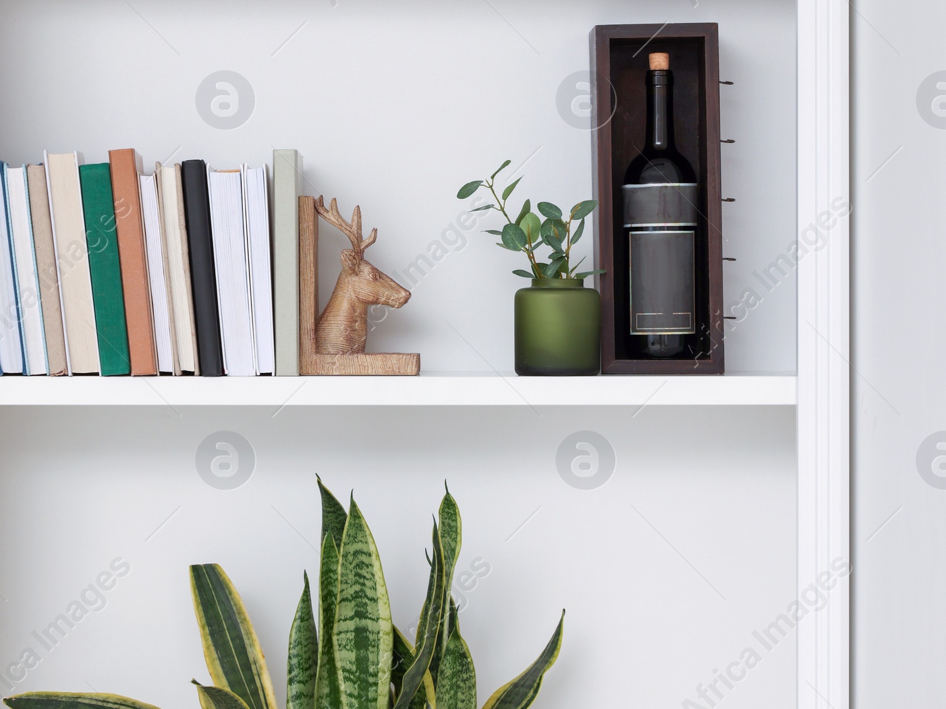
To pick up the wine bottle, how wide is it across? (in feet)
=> 0.2
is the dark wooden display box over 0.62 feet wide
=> no
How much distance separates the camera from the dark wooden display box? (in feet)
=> 6.4
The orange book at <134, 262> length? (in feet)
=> 0.7
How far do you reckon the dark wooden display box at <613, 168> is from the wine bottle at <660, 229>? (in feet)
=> 0.3
